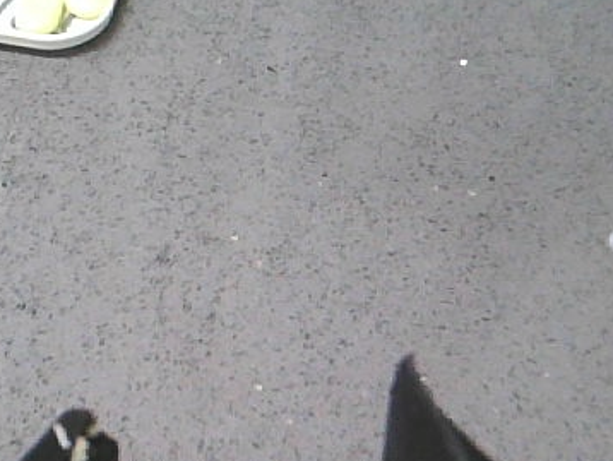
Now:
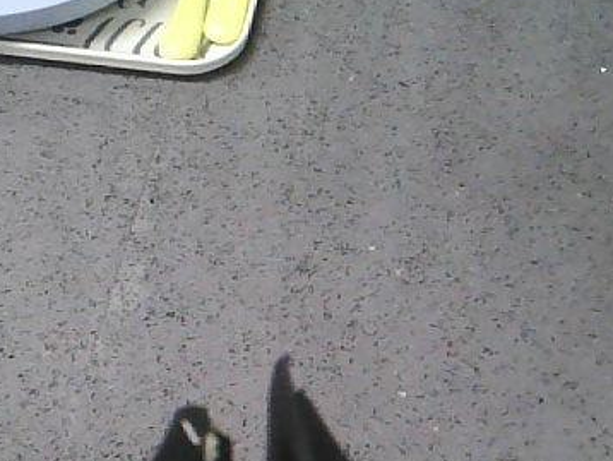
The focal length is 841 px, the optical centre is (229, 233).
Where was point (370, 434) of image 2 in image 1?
[225, 428]
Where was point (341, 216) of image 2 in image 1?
[204, 205]
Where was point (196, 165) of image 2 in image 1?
[53, 147]
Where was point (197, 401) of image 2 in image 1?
[47, 399]
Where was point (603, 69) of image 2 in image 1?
[464, 62]
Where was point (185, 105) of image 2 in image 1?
[44, 82]
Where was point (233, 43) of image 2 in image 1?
[97, 18]
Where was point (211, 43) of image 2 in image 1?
[73, 17]
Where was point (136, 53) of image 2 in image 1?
out of view
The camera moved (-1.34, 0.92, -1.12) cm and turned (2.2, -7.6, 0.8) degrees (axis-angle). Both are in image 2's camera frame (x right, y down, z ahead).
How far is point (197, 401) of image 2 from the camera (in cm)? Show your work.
Match in image 1: (47, 399)
Lens distortion: small
Corrected for the turn = (47, 399) rotated by (-2.2, 7.6, -0.8) degrees = (163, 431)
Disparity in x = 163 − 197 = -34 px
Pixels from centre = 163 − 229 = -66 px
Depth = (focal length × move right − pixels from centre × move ahead) ÷ disparity = (841 × (-1.34) − (-66) × (-1.12)) ÷ (-34) = (-1126.94 − 73.92) ÷ (-34) = -1200.86 ÷ (-34) = 35.3 cm
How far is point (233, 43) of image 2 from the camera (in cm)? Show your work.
Match in image 1: (97, 18)
Lens distortion: small
Corrected for the turn = (97, 18) rotated by (-2.2, 7.6, -0.8) degrees = (208, 56)
Disparity in x = 208 − 233 = -25 px
Pixels from centre = 208 − 229 = -21 px
Depth = (focal length × move right − pixels from centre × move ahead) ÷ disparity = (841 × (-1.34) − (-21) × (-1.12)) ÷ (-25) = (-1126.94 − 23.52) ÷ (-25) = -1150.46 ÷ (-25) = 46.0 cm
